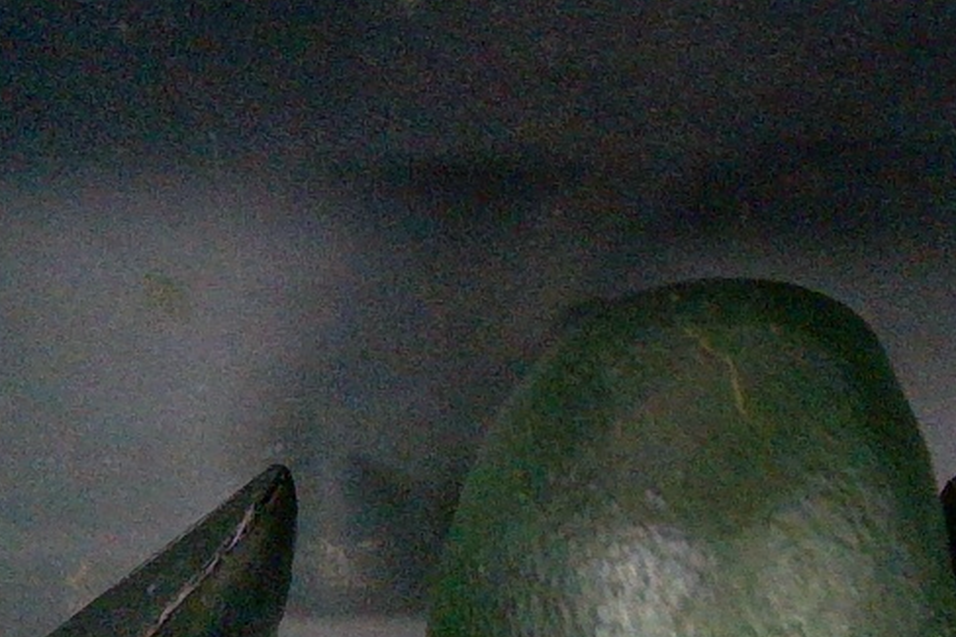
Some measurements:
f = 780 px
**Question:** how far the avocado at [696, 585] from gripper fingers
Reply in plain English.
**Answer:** The avocado at [696, 585] sits 3.7 cm from the gripper's fingertips.

